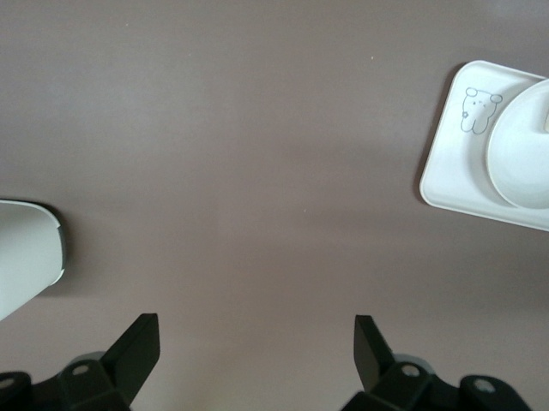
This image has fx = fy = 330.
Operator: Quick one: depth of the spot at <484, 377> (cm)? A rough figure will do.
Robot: 10
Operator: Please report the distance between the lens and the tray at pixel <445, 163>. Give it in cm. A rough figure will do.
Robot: 52
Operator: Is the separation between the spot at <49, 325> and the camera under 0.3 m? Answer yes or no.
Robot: no
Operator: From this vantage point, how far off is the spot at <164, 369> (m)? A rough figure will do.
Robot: 0.58
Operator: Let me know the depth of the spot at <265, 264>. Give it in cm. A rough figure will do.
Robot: 54
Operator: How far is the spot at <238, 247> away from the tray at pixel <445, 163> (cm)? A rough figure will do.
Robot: 35
